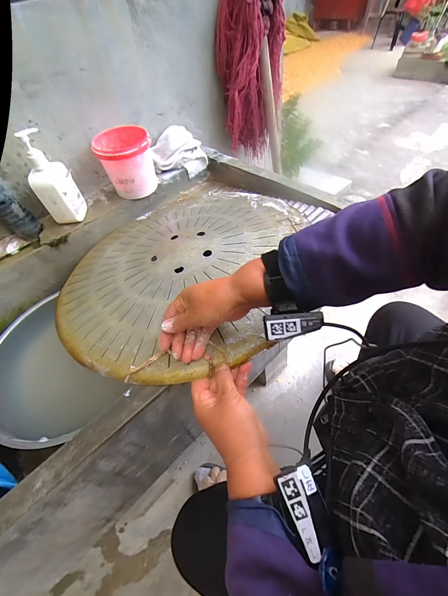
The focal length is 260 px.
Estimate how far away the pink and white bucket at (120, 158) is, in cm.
66.7
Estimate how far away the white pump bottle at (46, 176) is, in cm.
58.5
